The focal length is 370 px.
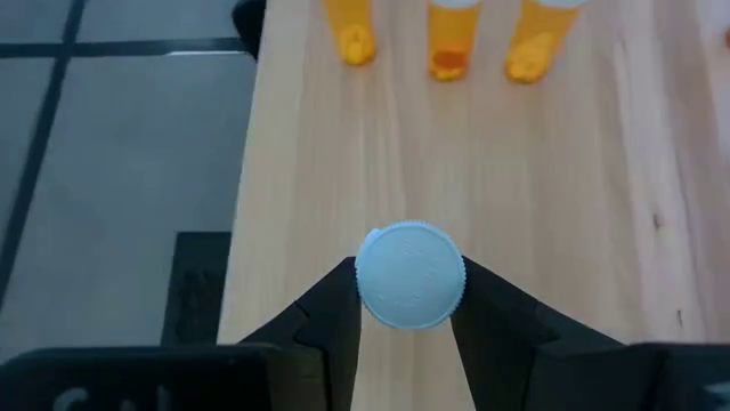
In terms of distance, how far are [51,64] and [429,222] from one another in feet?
6.445

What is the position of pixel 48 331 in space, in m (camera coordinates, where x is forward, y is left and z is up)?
(1.214, 1.064, -0.407)

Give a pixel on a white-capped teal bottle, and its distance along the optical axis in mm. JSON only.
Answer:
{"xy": [410, 274], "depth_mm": 86}

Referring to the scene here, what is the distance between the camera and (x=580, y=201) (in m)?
0.172

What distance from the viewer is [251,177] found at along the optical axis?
196mm

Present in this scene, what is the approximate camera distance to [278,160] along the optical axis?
197 millimetres

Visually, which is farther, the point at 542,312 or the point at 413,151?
the point at 413,151

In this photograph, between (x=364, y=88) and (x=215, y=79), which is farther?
(x=215, y=79)

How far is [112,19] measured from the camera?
59.68 inches

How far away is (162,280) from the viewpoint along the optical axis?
3.959 feet

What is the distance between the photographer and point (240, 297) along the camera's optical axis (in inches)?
7.11

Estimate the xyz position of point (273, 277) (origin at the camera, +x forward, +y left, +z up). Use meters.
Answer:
(0.181, 0.047, -0.034)

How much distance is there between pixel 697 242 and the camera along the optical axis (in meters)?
0.294

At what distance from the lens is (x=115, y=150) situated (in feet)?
4.444

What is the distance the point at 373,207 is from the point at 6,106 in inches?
78.10

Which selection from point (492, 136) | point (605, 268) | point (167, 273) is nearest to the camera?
point (605, 268)

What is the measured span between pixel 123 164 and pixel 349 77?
143.7 centimetres

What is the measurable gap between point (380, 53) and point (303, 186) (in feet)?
0.283
